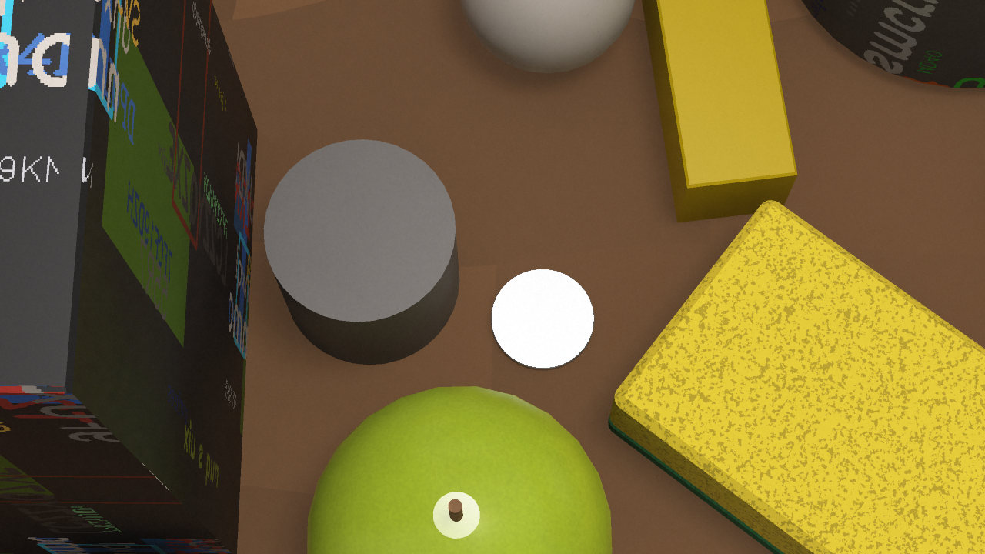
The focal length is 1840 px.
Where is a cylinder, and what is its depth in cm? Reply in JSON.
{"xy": [364, 251], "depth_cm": 37.6}
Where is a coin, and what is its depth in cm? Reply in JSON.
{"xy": [542, 319], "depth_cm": 40.7}
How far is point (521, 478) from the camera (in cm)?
34.5
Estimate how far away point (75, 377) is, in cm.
24.5
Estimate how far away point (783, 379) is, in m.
0.377
